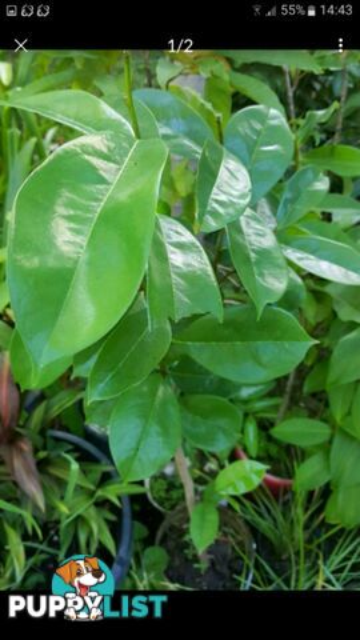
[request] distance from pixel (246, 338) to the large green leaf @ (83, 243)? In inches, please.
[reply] 7.5in
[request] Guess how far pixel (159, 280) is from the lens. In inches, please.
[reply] 22.6in
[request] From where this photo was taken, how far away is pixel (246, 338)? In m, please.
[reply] 0.680m
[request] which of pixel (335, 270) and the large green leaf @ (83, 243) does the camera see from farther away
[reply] pixel (335, 270)
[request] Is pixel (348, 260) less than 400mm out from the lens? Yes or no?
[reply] no
